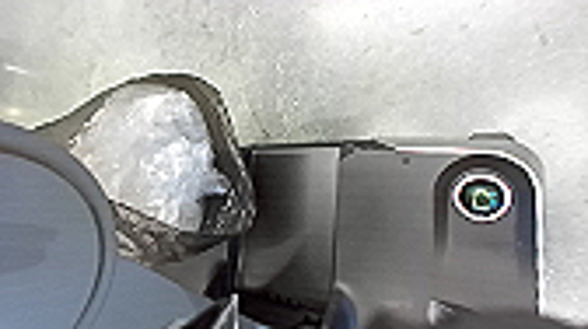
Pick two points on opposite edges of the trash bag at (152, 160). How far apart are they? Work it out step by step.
Actual span ≈ 24.5 cm
Edges: (115, 86), (197, 249)
Apparent span = sqrt((197 - 115)^2 + (249 - 86)^2) = 182 px
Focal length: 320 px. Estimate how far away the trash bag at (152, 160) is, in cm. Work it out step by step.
Depth = focal length * actual span / apparent span = 320 * 24.5 / 182 = 43.1 cm
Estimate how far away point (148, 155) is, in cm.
40.7
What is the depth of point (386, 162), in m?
0.416
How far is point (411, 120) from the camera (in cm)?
65.7
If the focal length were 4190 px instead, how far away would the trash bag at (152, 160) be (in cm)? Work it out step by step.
Depth = focal length * actual span / apparent span = 4190 * 24.5 / 182 = 564.0 cm
